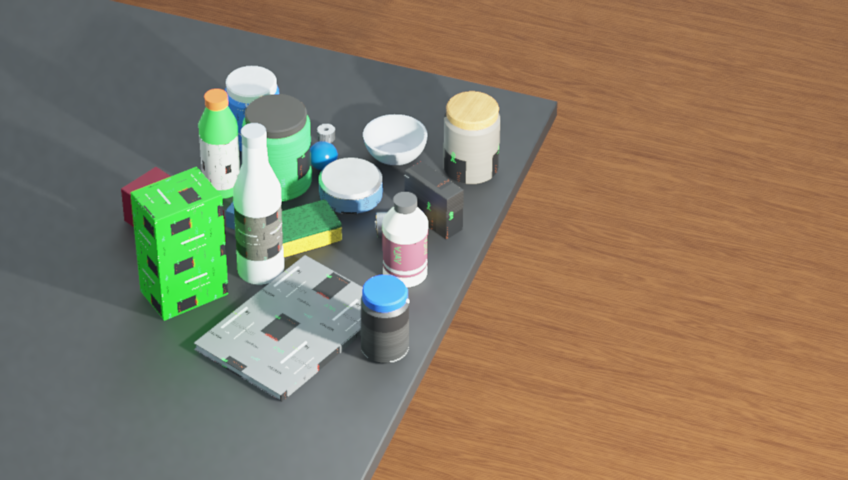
the bottle at pixel [257, 212] real width ... 0.06 m
the bowl at pixel [395, 139] - width ... 0.08 m
true length of the box at pixel [436, 199] ... 0.10 m
